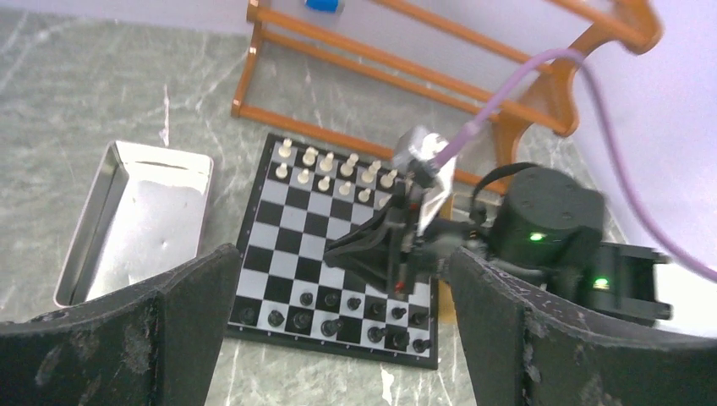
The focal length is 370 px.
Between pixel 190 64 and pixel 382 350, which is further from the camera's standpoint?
pixel 190 64

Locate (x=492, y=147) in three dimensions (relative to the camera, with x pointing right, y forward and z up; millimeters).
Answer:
(266, 717, 114)

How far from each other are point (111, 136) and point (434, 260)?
0.43 meters

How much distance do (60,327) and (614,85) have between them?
100.1cm

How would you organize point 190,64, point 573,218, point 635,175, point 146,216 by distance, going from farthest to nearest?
1. point 635,175
2. point 190,64
3. point 146,216
4. point 573,218

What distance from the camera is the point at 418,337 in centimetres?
47.7

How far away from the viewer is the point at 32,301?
36.6 centimetres

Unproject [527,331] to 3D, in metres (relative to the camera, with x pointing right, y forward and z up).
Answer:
(0.037, 0.079, -0.028)

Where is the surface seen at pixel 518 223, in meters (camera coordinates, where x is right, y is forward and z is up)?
(0.114, 0.258, -0.013)

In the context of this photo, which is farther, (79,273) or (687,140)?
(687,140)

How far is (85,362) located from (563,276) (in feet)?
0.97

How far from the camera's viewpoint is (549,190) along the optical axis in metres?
0.26

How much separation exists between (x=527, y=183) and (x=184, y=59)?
0.53 m

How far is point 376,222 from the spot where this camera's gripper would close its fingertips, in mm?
212

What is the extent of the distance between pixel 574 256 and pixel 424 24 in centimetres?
43.5

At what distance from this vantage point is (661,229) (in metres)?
0.73

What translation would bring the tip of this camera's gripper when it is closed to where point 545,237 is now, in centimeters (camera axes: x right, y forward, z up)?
(13.7, 10.3, -0.5)

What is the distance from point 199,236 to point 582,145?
2.793ft

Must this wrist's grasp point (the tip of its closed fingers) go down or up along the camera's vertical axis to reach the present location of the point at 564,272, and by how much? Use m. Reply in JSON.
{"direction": "down", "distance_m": 0.034}

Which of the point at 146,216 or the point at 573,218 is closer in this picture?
the point at 573,218

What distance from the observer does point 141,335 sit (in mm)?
82

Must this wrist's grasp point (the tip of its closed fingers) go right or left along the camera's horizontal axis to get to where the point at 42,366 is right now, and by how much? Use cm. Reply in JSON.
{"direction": "left", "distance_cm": 4.4}

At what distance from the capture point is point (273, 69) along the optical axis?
0.61 metres

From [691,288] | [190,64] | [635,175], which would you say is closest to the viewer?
[691,288]

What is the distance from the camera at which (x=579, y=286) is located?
0.28 metres

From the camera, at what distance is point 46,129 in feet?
1.45

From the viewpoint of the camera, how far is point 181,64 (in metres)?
0.55
